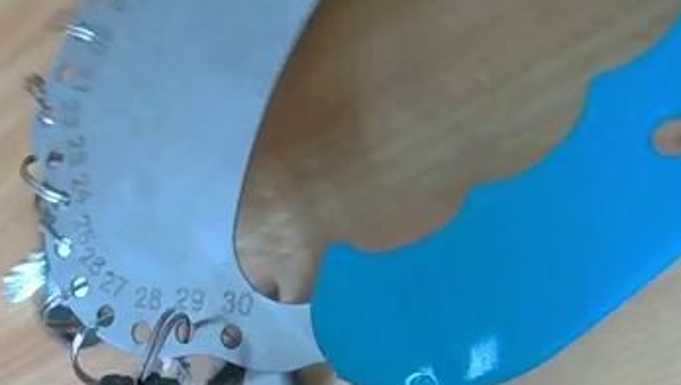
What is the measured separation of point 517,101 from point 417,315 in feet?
0.154

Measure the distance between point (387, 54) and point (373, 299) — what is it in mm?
51

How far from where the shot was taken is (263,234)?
19.9cm

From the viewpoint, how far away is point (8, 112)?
8.36 inches

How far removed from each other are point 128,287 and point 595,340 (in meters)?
0.096

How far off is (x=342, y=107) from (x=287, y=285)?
42 millimetres

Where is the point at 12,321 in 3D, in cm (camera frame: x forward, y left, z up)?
(22.2, 9.1, -3.5)

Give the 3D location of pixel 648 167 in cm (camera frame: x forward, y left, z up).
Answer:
(15.7, -4.9, 0.3)

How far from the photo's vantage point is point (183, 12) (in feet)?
0.577

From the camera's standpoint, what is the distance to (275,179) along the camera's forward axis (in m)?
0.196

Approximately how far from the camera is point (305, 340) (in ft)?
0.606

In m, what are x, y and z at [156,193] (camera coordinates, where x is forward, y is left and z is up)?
(0.178, 0.039, 0.000)

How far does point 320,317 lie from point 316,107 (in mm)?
47

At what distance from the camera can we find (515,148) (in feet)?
0.596

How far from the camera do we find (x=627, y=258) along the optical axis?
6.16 inches

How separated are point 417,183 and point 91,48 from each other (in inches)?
2.93

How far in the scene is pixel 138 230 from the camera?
0.178m

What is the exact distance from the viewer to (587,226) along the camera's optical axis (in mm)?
159
